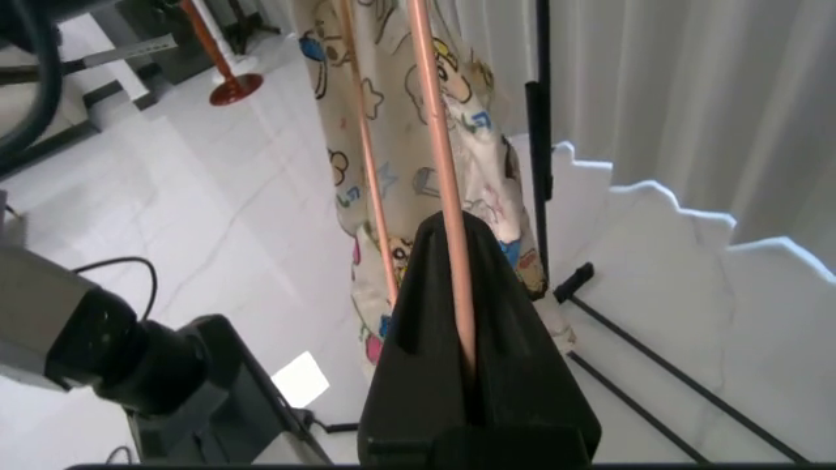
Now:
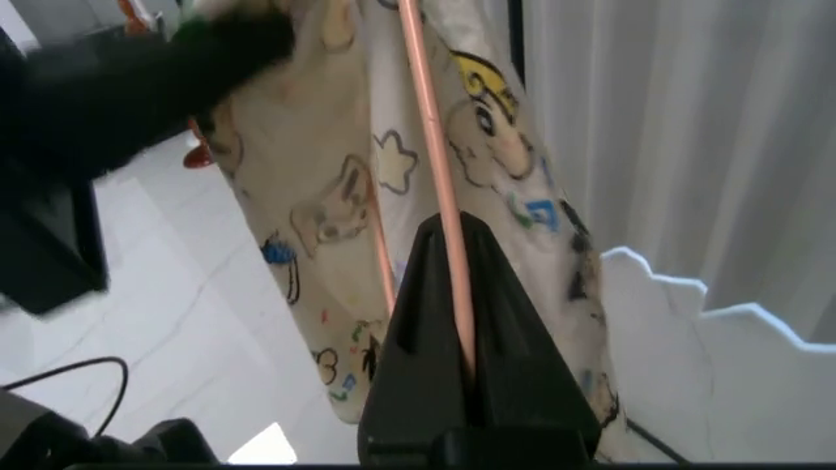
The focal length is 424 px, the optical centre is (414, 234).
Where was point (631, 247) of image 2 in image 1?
[660, 181]
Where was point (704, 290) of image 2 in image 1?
[733, 224]
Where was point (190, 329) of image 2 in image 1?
[224, 259]
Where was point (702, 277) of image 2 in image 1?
[732, 212]
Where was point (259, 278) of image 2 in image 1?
[287, 211]
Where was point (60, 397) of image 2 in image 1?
hidden
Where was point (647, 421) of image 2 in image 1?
[661, 348]
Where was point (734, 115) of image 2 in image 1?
[785, 30]
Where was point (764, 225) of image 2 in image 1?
[805, 153]
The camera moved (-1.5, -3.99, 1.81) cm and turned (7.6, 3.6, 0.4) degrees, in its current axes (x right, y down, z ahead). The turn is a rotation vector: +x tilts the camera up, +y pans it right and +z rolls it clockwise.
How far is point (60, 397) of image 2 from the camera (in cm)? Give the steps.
Match in image 1: hidden, so can't triangulate
Depth ~ 151.9 cm
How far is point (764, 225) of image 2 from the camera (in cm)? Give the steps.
Match in image 1: (805, 153)
Lens distortion: too large to triangulate
Depth ~ 106.9 cm
